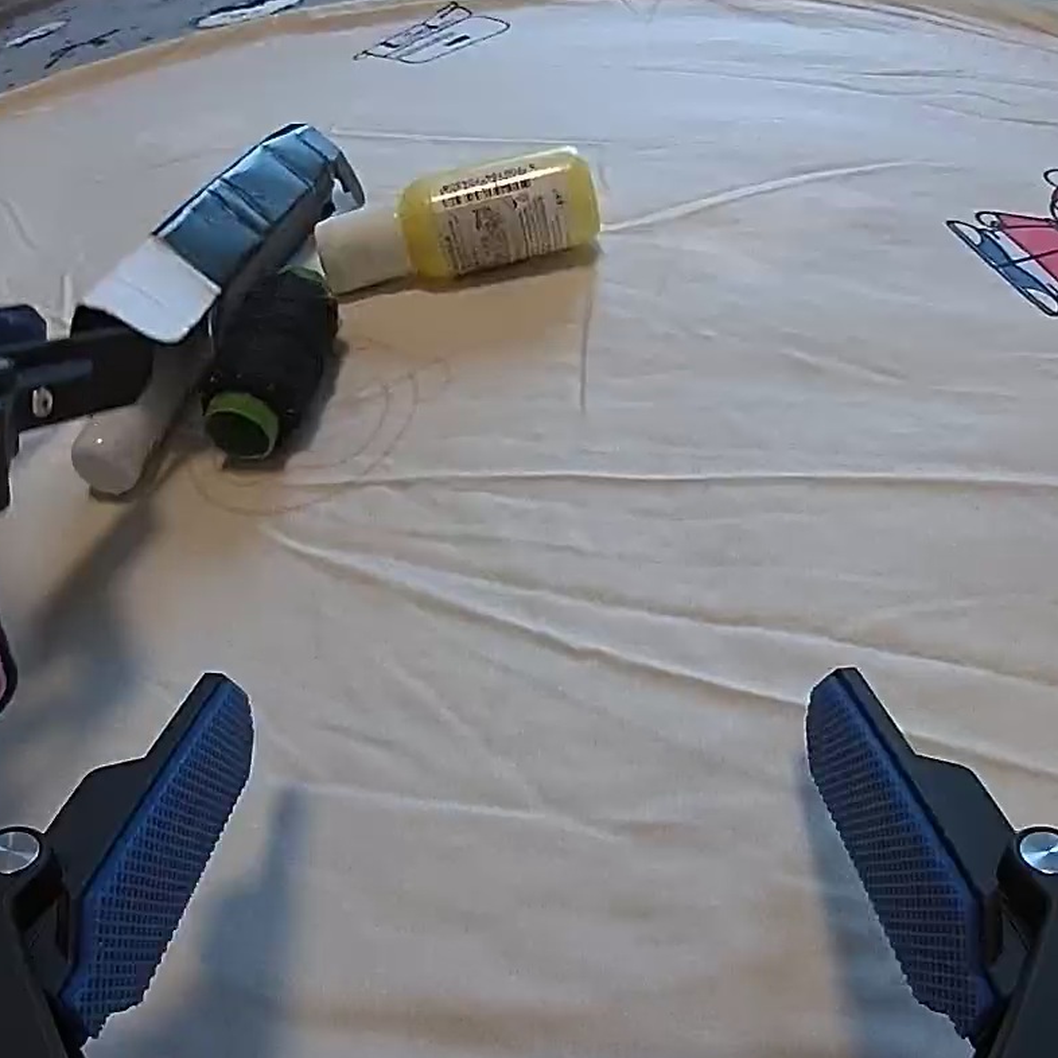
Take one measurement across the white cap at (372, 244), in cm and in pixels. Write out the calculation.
Real span ~ 2.6 cm
Edge pixels: (319, 260), (405, 235)
Span in the image = sqrt((405 - 319)**2 + (260 - 235)**2) = 90 px
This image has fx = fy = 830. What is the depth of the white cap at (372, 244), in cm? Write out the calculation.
Depth = focal length * real span / span in the image = 830 * 2.6 / 90 = 24.0 cm
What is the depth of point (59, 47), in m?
0.614
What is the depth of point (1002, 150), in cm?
27.2
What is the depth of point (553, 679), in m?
0.145
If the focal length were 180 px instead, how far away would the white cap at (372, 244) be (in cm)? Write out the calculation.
Depth = focal length * real span / span in the image = 180 * 2.6 / 90 = 5.2 cm
